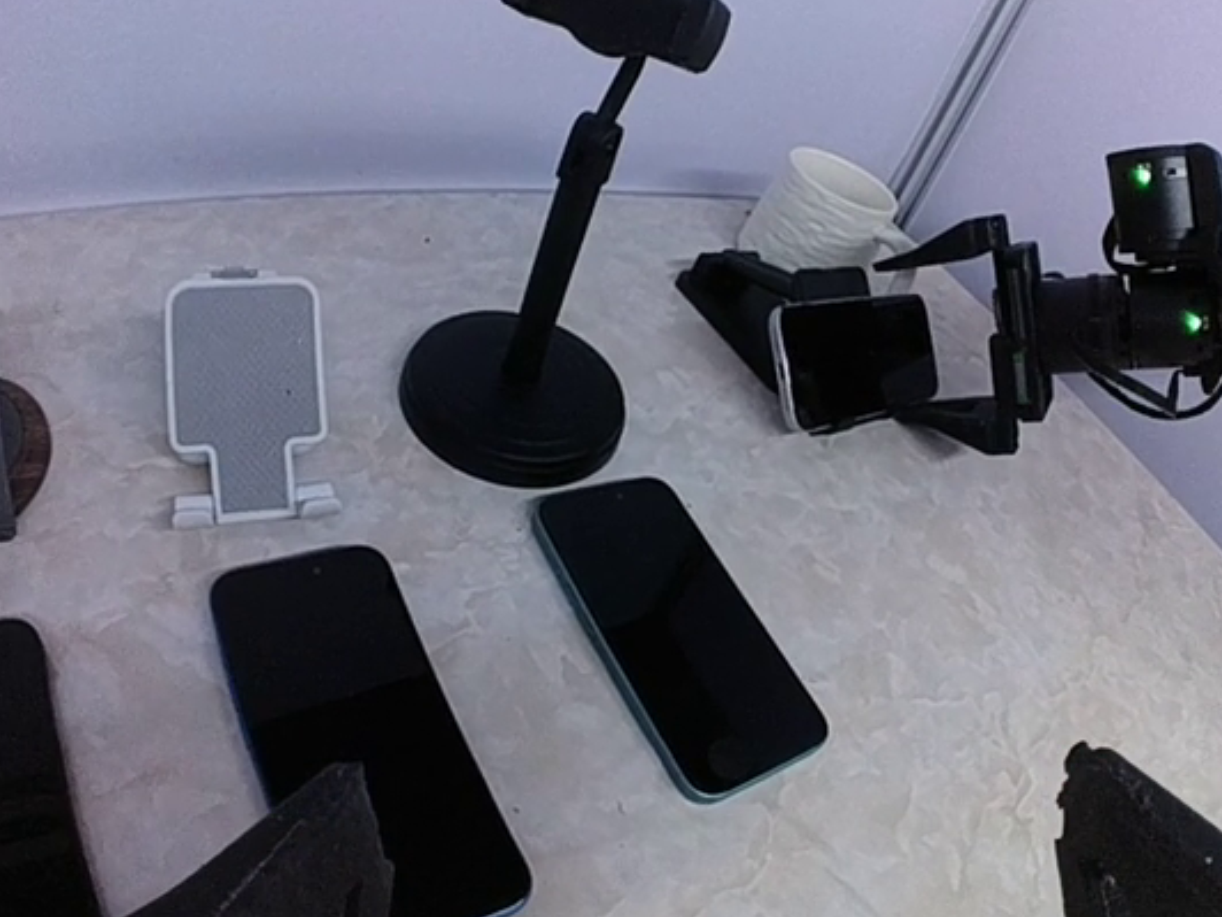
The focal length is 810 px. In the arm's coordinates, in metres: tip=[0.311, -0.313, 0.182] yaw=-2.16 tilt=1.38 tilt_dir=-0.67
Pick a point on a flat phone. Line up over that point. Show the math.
Flat phone: pixel (674, 633)
Spot straight below the gripper: below the image
Offset right in the image ≈ 0.048 m
Offset up in the image ≈ 0.155 m
Image right, in the arm's axes = (cos(yaw), sin(yaw)) = (cos(-2.16), sin(-2.16)) = (-0.556, -0.831)
Image up, in the arm's axes = (-sin(yaw), cos(yaw)) = (0.831, -0.556)
Move = offset right × image right + offset up × image up = 0.048 × (-0.556, -0.831) + 0.155 × (0.831, -0.556) = (0.102, -0.126) m
New position = tip + move = (0.311, -0.313) + (0.102, -0.126) = (0.413, -0.439) m
Length of the move = √(0.102² + (-0.126)²) = 0.162 m
Lined up before moving (within 0.02 m)? 0.162 ≥ 0.02, so no
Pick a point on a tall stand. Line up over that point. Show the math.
Tall stand: pixel (524, 396)
Spot straight below the gripper: below the image
Offset right in the image ≈ -0.034 m
Offset up in the image ≈ 0.260 m
Image right, in the arm's axes = (cos(yaw), sin(yaw)) = (cos(-2.16), sin(-2.16)) = (-0.556, -0.831)
Image up, in the arm's axes = (-sin(yaw), cos(yaw)) = (0.831, -0.556)
Move = offset right × image right + offset up × image up = -0.034 × (-0.556, -0.831) + 0.260 × (0.831, -0.556) = (0.235, -0.116) m
New position = tip + move = (0.311, -0.313) + (0.235, -0.116) = (0.546, -0.429) m
Length of the move = √(0.235² + (-0.116)²) = 0.262 m
Lined up before moving (within 0.02 m)? 0.262 ≥ 0.02, so no
